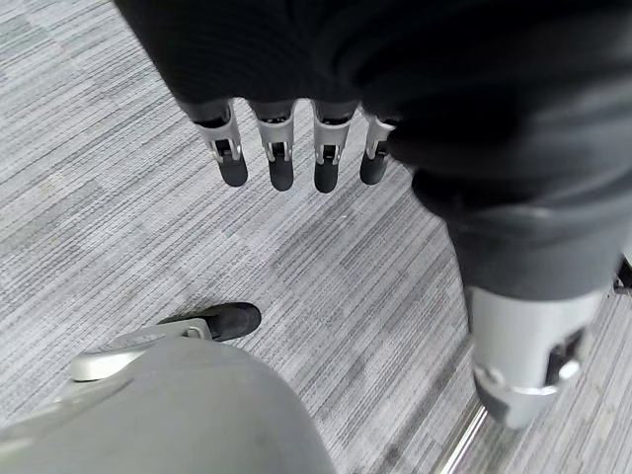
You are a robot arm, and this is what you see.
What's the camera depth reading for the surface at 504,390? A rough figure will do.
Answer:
87 millimetres
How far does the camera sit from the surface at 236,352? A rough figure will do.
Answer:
137 millimetres
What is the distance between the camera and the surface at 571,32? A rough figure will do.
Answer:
36 millimetres
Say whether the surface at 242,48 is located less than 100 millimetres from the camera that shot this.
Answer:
yes
